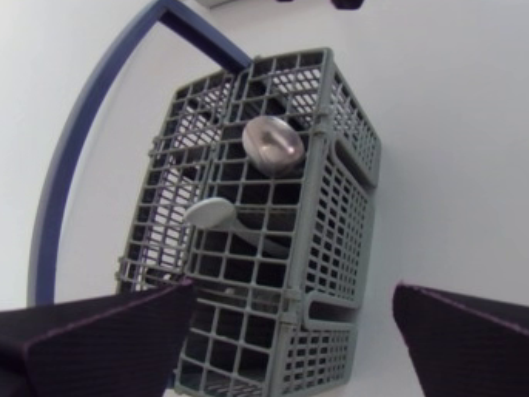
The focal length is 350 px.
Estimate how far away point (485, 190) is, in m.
0.24
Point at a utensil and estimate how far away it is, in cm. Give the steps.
Location: (272, 142)
Edges: (248, 122), (294, 167)
Apparent size = √((294 - 248)² + (167 - 122)²) = 64 px
Actual size ≈ 3.4 cm
Depth = focal length · actual size / apparent size = 350 · 3.4 / 64 = 18.6 cm
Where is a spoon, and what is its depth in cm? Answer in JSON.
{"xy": [210, 213], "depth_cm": 18.6}
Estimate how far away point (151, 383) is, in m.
0.07
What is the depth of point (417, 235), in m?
0.26
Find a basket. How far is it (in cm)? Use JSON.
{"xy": [272, 337], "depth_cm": 16.7}
